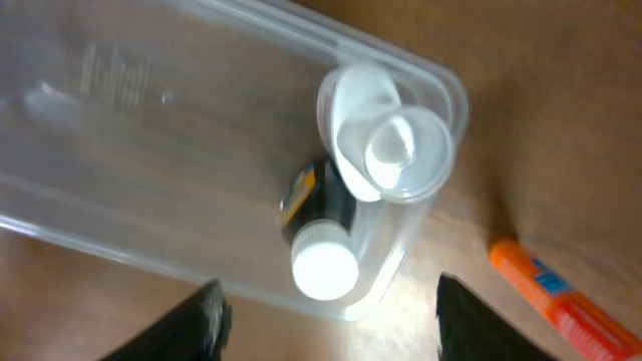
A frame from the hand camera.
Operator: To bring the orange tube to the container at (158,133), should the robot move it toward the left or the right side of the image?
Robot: left
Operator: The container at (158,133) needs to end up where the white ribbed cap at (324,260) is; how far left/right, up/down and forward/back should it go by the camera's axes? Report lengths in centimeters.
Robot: right: 12 cm, down: 7 cm, back: 10 cm
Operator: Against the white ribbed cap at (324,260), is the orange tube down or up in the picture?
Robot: down
